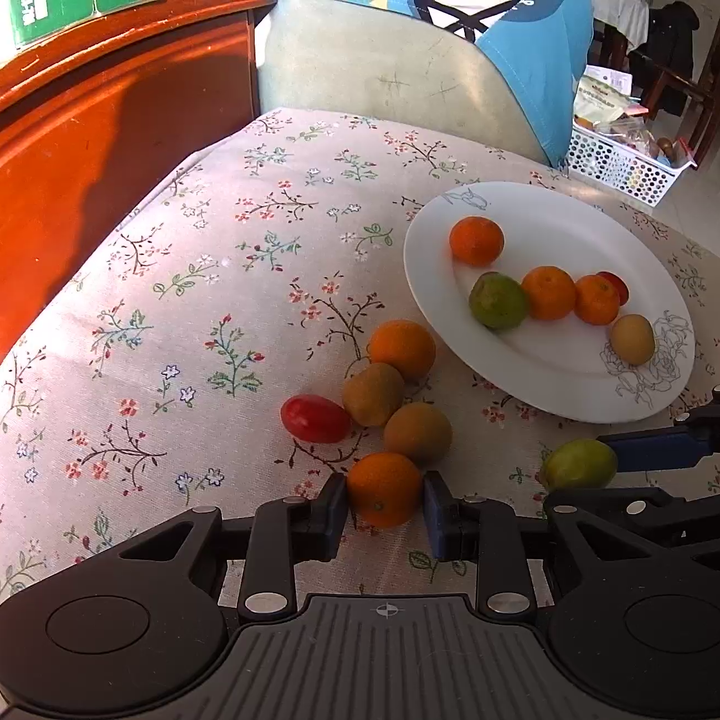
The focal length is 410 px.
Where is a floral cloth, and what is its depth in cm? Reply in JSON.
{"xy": [244, 291], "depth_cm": 22.8}
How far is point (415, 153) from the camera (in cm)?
31.9
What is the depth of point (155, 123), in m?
0.25
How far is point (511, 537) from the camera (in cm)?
8.6
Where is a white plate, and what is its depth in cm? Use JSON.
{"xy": [564, 368], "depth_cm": 21.0}
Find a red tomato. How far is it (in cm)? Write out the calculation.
Location: (312, 418)
Edge pixels: (280, 413), (350, 424)
Apparent span = √((350 − 280)² + (424 − 413)²) = 71 px
Physical span ≈ 3.1 cm
Depth = focal length × physical span ÷ apparent span = 410 × 3.1 ÷ 71 = 17.9 cm
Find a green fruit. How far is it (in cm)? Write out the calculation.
Location: (497, 301)
Edge pixels: (472, 289), (526, 316)
Apparent span = √((526 − 472)² + (316 − 289)²) = 60 px
Physical span ≈ 3.1 cm
Depth = focal length × physical span ÷ apparent span = 410 × 3.1 ÷ 60 = 21.2 cm
